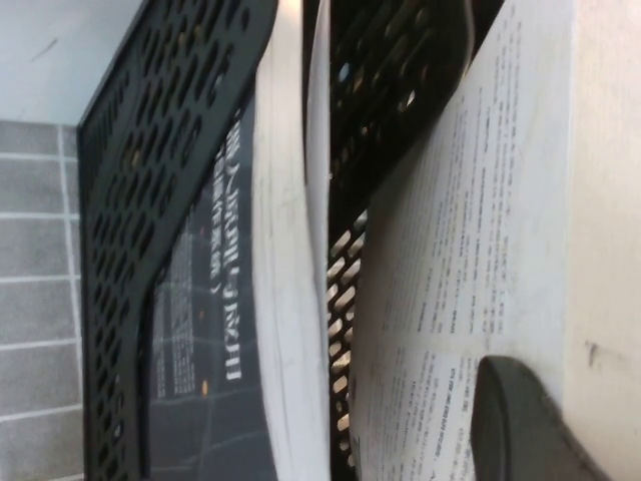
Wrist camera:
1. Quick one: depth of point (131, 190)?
29.9 cm
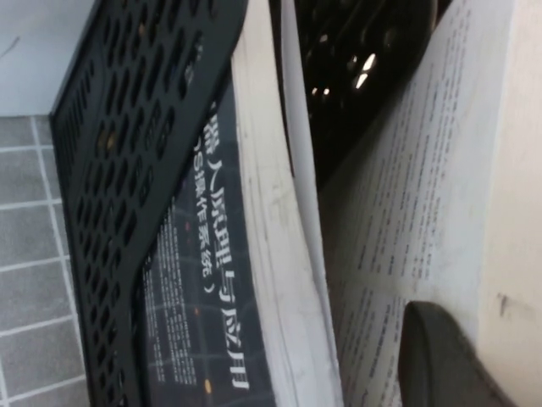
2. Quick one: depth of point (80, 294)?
35.3 cm
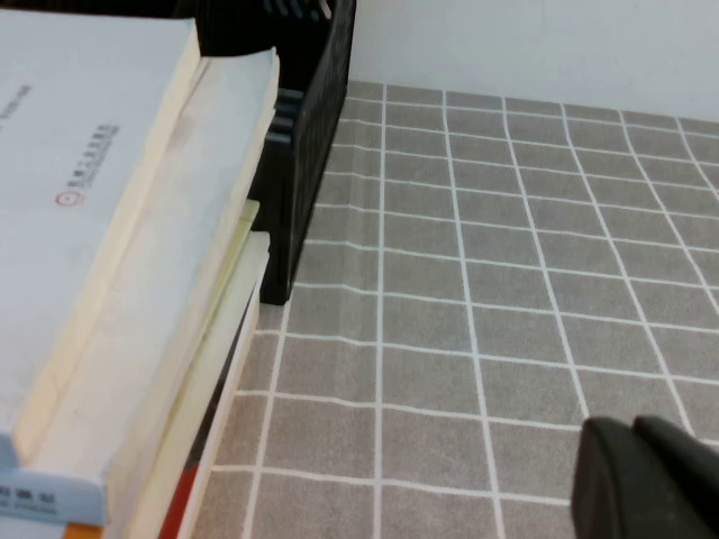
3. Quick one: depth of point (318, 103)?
36.2 cm
